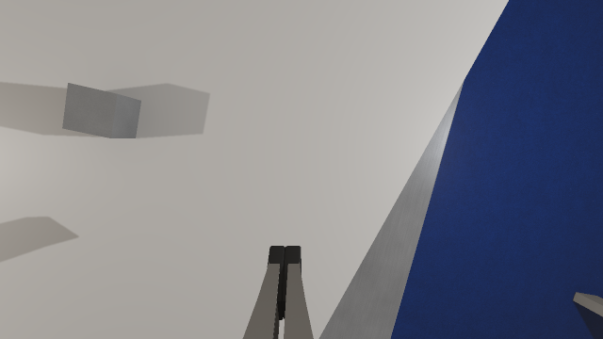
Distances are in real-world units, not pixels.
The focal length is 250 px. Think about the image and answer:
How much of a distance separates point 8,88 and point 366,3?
29.0cm

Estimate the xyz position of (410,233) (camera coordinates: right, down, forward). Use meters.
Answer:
(0.105, 0.061, 0.241)

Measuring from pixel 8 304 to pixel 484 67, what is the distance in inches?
48.28

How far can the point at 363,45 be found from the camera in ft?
0.70

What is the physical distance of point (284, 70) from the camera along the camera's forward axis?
0.21m

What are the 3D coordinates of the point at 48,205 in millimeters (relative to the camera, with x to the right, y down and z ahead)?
(-207, 30, 204)

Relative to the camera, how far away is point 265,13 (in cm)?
20.3

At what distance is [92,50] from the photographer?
19.4cm

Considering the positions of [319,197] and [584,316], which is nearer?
[319,197]

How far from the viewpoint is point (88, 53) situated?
0.635 feet

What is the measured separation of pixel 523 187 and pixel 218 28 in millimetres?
1216

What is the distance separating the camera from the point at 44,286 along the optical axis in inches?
8.34

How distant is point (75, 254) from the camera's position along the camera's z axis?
0.693ft

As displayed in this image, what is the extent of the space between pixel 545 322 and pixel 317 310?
1401 millimetres

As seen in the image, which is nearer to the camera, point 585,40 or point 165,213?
point 165,213

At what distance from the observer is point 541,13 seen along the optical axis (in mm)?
887

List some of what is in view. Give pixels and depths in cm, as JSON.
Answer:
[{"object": "cube", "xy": [101, 112], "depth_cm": 17.1}]

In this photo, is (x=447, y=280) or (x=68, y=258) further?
(x=447, y=280)
